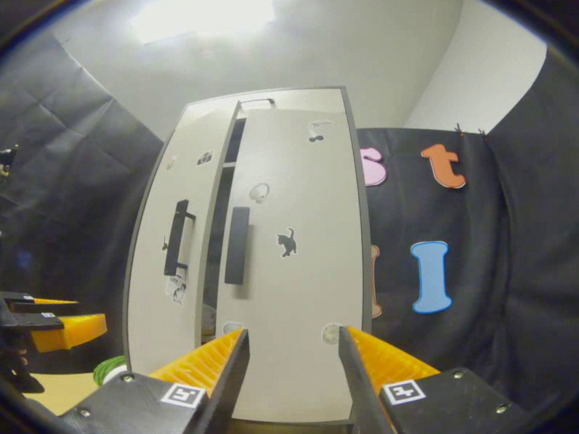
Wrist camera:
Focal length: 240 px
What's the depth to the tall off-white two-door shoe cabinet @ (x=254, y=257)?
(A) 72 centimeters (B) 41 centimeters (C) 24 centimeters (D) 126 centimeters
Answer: B
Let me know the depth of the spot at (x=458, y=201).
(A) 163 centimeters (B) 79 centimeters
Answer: B
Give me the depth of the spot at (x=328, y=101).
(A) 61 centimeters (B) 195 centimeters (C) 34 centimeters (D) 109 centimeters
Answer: A
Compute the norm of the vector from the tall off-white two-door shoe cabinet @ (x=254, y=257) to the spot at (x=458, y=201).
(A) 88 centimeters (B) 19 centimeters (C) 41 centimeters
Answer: A
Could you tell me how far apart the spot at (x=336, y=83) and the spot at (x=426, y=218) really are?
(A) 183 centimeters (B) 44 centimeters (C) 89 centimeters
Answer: A
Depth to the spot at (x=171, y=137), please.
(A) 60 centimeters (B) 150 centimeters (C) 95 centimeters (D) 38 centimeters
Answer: A
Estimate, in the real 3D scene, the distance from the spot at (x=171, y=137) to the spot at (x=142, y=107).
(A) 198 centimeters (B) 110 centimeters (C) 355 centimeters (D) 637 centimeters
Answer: A
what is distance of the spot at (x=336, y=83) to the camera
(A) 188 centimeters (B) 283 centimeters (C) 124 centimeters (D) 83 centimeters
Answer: A
